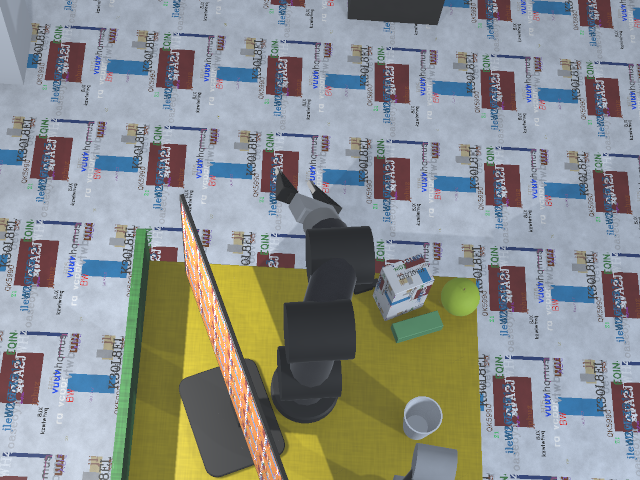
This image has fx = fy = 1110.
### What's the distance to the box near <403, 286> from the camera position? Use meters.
Approx. 2.27 metres.

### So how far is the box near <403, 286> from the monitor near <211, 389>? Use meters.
Approx. 0.45 metres.

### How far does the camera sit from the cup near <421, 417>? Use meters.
Approx. 2.32 metres.

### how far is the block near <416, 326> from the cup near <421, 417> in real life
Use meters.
Approx. 0.19 metres.

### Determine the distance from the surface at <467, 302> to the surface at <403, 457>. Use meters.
Approx. 0.35 metres.

